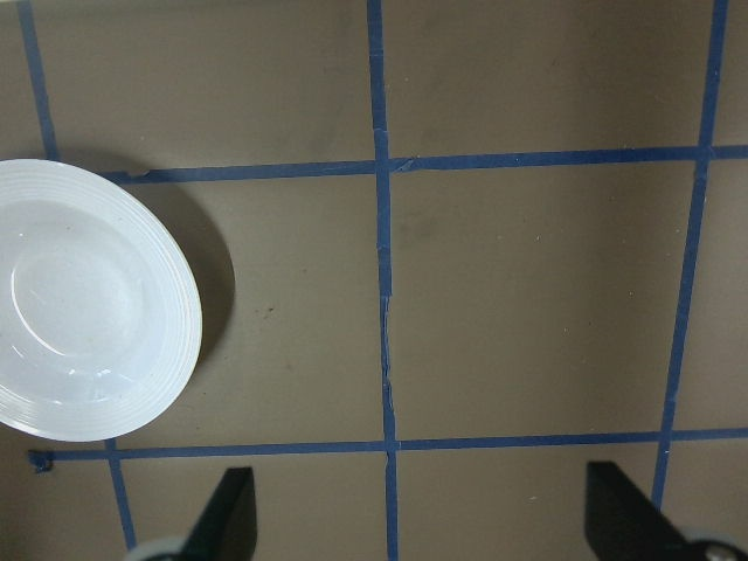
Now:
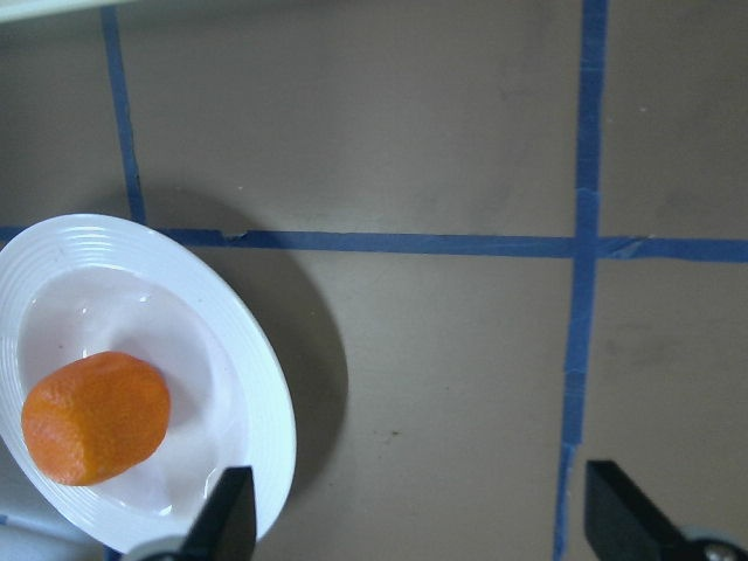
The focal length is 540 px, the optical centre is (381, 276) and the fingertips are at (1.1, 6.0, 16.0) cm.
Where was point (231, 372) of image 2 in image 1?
[145, 273]
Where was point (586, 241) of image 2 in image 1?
[382, 162]
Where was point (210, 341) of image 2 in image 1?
[128, 251]
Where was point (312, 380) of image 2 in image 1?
[206, 278]
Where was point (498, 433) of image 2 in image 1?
[340, 296]
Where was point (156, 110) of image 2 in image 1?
[68, 82]
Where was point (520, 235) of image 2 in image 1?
[343, 161]
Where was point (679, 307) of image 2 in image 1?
[438, 199]
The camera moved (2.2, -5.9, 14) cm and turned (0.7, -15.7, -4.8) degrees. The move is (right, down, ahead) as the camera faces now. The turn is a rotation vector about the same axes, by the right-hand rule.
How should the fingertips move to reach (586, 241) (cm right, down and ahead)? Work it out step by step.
In image 1: (382, 162)
Lens distortion: small
With the camera's turn undone = (382, 162) rotated by (-0.7, 15.7, 4.8) degrees = (543, 171)
Shift in y = 171 - 241 = -70 px
Pixels from centre = 171 - 276 = -105 px
Depth = (focal length · move down - pixels from centre · move ahead) / shift = (540 · (-5.9) - (-105) · 14) / (-70) = (-3186 - (-1470)) / (-70) = -1716 / (-70) = 24.5 cm
Right of the camera = (x - centre x) · depth / focal length = (586 - 381) · 24.5 / 540 = 9.3 cm
Down from the camera = (y - centre y) · depth / focal length = (241 - 276) · 24.5 / 540 = -1.6 cm
From the fingertips = (right, down, depth) - fingertips = (9.3, -1.6, 24.5) - (1.1, 6.0, 16.0) = (8.2, -7.6, 8.5) cm
Between the fingers? no
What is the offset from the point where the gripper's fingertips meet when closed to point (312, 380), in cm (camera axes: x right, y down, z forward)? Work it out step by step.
In image 1: (206, 278)
Lens distortion: small
With the camera's turn undone = (206, 278) rotated by (-0.7, 15.7, 4.8) degrees = (360, 276)
Shift in y = 276 - 380 = -104 px
Pixels from centre = 276 - 276 = 0 px
Depth = (focal length · move down - pixels from centre · move ahead) / shift = (540 · (-5.9) - 0 · 14) / (-104) = (-3186 - 0) / (-104) = -3186 / (-104) = 30.6 cm
Right of the camera = (x - centre x) · depth / focal length = (312 - 381) · 30.6 / 540 = -3.9 cm
Down from the camera = (y - centre y) · depth / focal length = (380 - 276) · 30.6 / 540 = 5.9 cm
From the fingertips = (right, down, depth) - fingertips = (-3.9, 5.9, 30.6) - (1.1, 6.0, 16.0) = (-5.0, -0.1, 14.6) cm
Between the fingers? no
